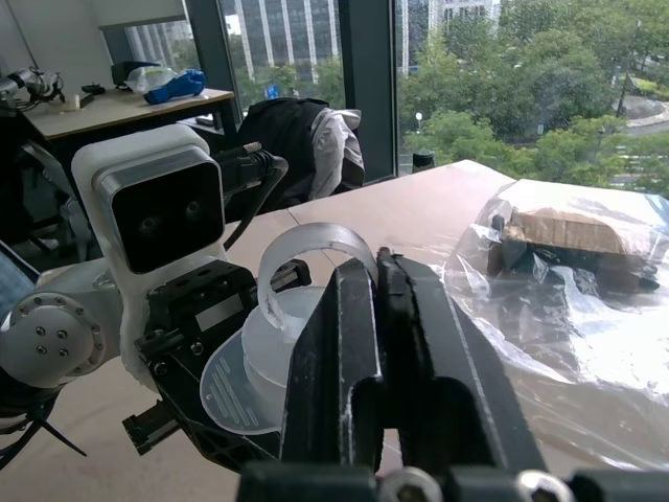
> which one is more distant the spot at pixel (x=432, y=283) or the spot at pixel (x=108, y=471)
The spot at pixel (x=108, y=471)
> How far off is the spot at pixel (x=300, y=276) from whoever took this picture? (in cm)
20.9 cm
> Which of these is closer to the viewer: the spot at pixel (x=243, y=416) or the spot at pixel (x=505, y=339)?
The spot at pixel (x=243, y=416)
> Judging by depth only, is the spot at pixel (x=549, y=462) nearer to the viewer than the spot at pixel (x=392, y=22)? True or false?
True
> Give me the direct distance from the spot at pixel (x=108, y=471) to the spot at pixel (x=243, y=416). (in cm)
26.6 cm
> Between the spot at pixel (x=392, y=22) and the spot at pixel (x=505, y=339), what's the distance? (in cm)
86.2 cm
